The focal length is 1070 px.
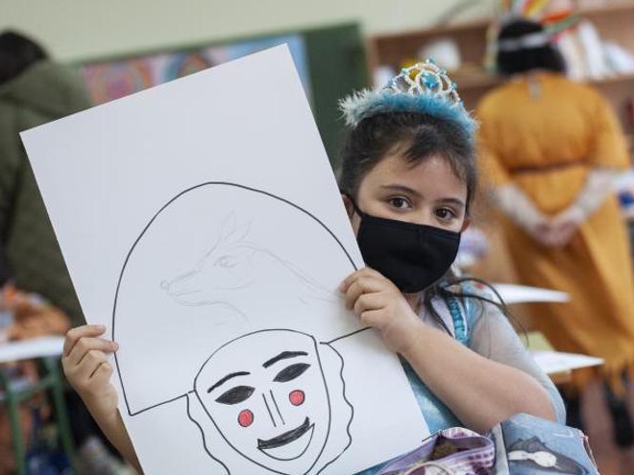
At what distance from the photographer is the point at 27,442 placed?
340cm

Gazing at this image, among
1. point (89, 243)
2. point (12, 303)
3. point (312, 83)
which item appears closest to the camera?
point (89, 243)

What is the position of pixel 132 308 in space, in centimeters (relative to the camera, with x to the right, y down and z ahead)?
(-21, 8, 121)

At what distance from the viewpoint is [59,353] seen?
3.01 m

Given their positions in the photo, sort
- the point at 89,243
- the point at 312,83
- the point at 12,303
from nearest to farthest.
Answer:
the point at 89,243
the point at 12,303
the point at 312,83

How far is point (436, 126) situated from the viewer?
52.9 inches

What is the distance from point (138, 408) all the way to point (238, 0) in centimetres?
601

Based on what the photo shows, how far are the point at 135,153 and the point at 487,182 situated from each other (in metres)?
0.58

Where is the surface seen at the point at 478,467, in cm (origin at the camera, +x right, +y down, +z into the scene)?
(17, 24, 113)

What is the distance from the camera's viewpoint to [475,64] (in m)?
6.99

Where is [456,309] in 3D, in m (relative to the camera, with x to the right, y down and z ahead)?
(0.18, 0.09, 1.39)

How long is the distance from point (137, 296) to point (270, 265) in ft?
0.51

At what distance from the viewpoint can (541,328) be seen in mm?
3992

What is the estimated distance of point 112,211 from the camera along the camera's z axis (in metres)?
1.21

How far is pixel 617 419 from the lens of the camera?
3.91m

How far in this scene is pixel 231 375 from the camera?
1.22m

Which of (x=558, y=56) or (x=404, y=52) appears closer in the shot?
(x=558, y=56)

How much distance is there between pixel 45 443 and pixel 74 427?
0.42 metres

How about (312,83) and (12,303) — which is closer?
(12,303)

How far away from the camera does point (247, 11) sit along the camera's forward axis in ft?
22.8

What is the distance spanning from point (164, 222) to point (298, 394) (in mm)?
249

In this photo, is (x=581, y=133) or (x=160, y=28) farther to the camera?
(x=160, y=28)

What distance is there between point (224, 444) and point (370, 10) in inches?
237
